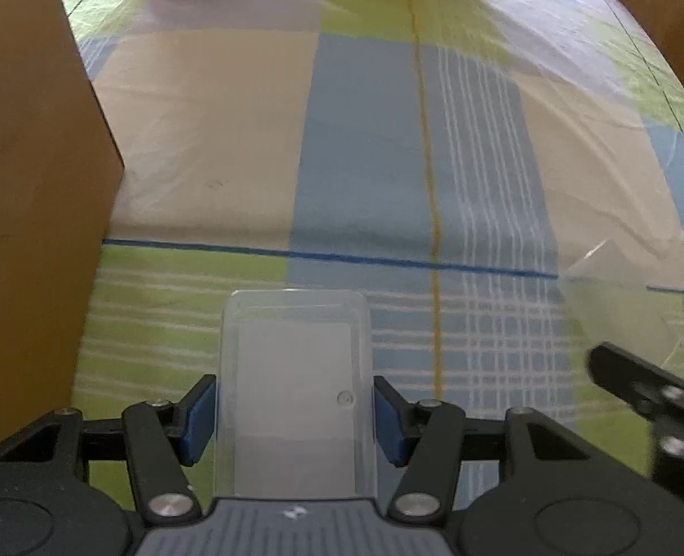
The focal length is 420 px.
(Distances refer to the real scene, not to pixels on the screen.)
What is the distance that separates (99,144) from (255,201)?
0.080m

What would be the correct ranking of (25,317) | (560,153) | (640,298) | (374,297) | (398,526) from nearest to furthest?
1. (398,526)
2. (25,317)
3. (374,297)
4. (640,298)
5. (560,153)

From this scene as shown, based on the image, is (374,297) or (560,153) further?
(560,153)

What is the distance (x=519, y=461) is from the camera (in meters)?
0.073

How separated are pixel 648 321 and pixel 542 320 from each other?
0.292ft

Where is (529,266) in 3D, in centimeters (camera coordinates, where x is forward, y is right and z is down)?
(20.7, 9.9, -0.6)

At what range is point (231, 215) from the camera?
0.194 metres

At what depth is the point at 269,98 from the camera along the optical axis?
0.744ft

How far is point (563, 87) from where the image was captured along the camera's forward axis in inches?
10.99

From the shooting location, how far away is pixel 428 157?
0.737 ft

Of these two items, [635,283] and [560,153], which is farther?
[560,153]

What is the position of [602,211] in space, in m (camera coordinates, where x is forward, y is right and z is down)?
(0.233, 0.171, -0.043)

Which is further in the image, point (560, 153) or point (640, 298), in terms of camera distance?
point (560, 153)

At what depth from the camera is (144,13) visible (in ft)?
0.828

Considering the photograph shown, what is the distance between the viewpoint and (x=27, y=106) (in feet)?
0.327

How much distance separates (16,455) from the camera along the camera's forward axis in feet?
0.203

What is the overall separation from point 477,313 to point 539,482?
13.3 centimetres

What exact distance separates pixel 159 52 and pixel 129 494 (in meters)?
0.263

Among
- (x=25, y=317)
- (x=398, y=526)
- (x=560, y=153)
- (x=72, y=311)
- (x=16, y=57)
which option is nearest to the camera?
(x=398, y=526)

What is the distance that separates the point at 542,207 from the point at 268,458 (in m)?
0.200

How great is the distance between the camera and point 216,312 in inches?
6.88

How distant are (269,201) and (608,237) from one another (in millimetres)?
205

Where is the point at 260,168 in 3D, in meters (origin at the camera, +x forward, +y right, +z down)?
(0.206, -0.041, -0.056)
